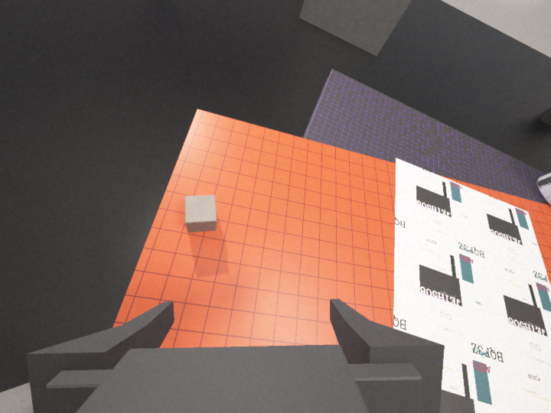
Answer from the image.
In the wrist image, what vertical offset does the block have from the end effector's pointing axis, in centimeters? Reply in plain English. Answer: Roughly 4.0 centimetres up.
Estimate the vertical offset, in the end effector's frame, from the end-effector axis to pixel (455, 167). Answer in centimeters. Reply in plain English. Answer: 8.7 centimetres up in the tool frame.
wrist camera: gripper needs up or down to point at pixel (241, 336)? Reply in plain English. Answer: Down, as the camera sees it.
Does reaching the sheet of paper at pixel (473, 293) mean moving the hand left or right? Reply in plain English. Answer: Pretty sure it's right.
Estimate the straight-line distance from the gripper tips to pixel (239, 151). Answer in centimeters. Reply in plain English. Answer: About 17.6 centimetres straight-line.
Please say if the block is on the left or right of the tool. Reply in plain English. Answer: The block? left.
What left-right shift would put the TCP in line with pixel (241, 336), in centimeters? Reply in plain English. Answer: Estimate: 1.3 centimetres left.
